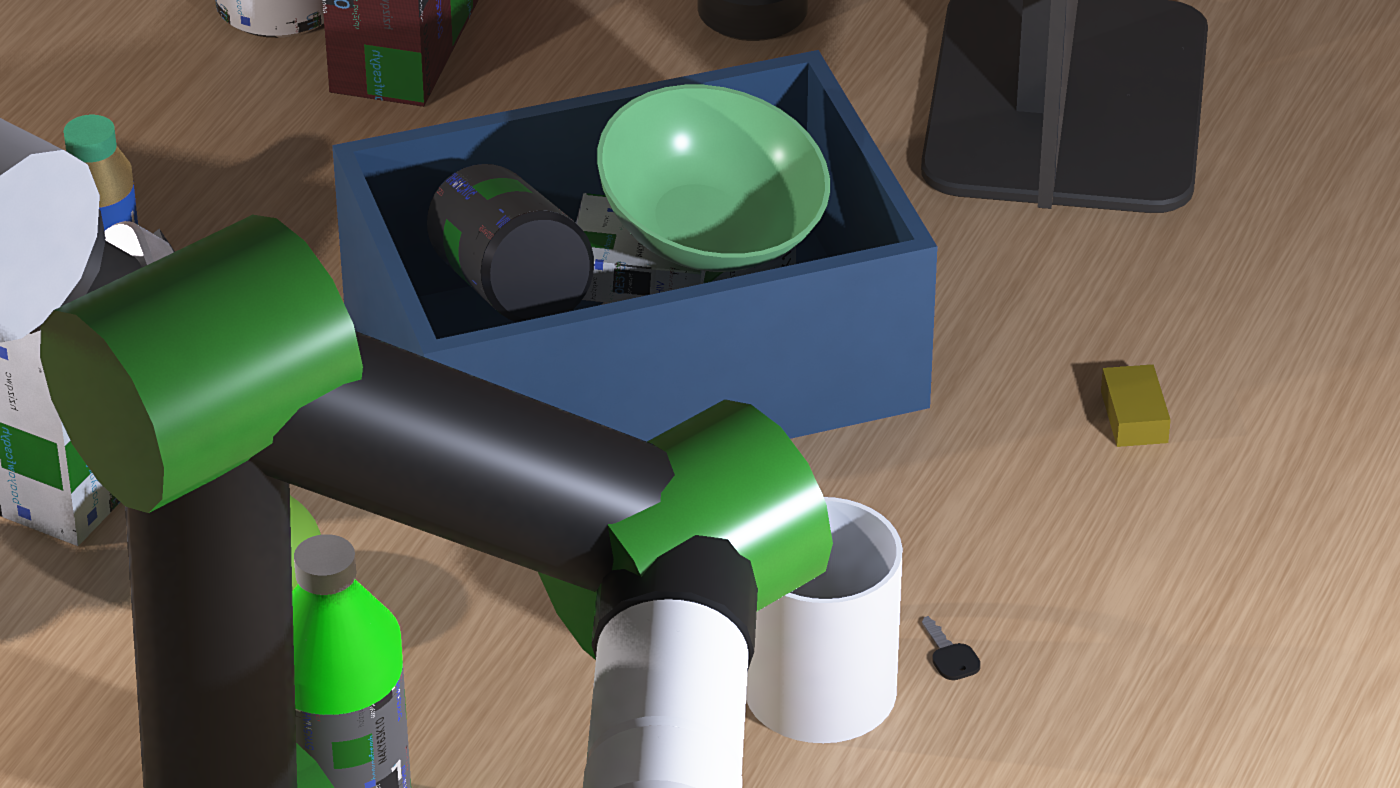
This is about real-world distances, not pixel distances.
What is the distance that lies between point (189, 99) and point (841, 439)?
1.725ft

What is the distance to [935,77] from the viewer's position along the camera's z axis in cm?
263.5

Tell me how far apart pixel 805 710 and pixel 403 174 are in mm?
442

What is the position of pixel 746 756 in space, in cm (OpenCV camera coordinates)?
(2.5, 19.2, 218.4)

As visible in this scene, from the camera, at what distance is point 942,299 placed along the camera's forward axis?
247.6 cm

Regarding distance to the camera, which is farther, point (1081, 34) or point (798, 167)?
point (1081, 34)

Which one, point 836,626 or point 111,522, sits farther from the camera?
point 111,522

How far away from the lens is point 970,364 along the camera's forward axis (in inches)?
95.66

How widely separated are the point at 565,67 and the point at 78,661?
60.4 cm

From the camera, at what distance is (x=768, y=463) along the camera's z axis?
72.72 inches

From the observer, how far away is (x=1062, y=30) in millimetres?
2280

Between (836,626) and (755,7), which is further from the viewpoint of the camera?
(755,7)

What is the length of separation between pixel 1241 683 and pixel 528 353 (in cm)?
42.9

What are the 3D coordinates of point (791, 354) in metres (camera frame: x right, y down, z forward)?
(0.052, -0.022, 2.338)

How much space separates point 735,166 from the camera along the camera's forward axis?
240.6cm

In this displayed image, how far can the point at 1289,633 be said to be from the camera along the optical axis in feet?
7.398

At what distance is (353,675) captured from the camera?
2.038m

